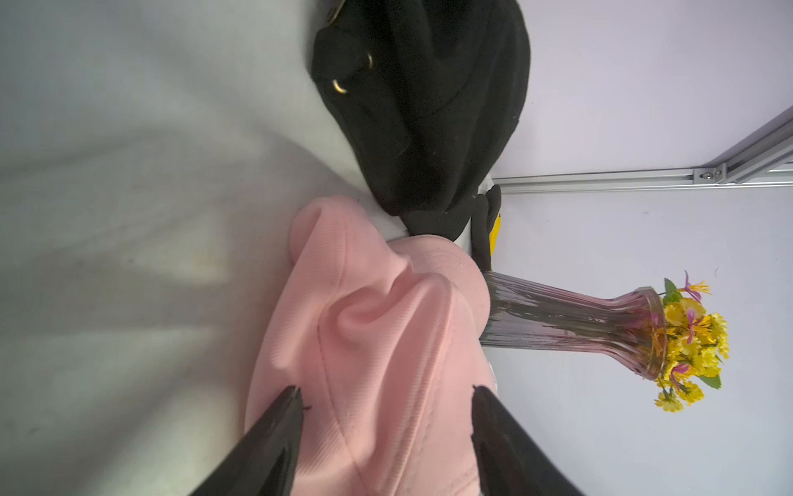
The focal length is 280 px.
Prompt: Sideways, where's the vase compared to the fingertips in inches?
Response: 8 inches to the right.

Prompt: How far off is the pink cap from the hand's fingertips in inches?
Response: 1 inch.

Prompt: Would a 20 inches advance of the TCP along its approach vector fall short of the vase?
Response: Nope.

